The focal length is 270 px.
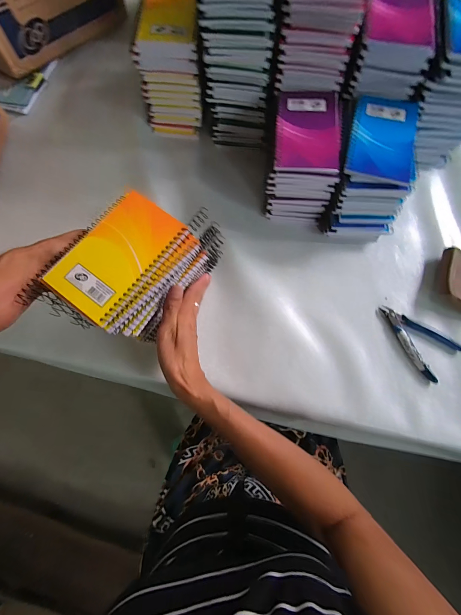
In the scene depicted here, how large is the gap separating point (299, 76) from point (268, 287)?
29.7 cm

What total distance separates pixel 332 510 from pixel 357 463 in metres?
1.170

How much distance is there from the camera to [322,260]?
1.410 feet

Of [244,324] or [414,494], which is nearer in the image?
[244,324]

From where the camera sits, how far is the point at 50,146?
19.16 inches

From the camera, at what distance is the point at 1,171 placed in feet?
1.516

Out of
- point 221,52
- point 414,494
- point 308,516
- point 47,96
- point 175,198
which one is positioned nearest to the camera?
point 308,516

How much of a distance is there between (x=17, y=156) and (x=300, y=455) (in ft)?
2.128

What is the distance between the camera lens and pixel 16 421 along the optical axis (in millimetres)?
1216

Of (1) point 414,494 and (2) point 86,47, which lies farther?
(1) point 414,494

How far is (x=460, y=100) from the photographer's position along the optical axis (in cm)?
38.7

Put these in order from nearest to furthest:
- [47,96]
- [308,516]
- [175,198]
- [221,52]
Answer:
[308,516]
[221,52]
[175,198]
[47,96]

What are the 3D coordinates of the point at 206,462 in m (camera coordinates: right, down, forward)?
(-0.041, 0.265, 0.461)

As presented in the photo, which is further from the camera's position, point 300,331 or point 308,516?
point 300,331

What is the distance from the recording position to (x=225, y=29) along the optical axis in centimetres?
33.7

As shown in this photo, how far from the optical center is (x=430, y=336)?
38.7cm

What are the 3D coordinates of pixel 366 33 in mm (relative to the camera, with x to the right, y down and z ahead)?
(170, -343, 337)

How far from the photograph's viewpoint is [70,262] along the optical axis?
270 mm

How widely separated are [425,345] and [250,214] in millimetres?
330

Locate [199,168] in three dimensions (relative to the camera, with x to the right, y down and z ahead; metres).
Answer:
(-0.055, -0.245, 0.476)

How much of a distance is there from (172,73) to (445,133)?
0.435m

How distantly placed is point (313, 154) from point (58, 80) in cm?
55.0

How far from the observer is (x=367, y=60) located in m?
0.351
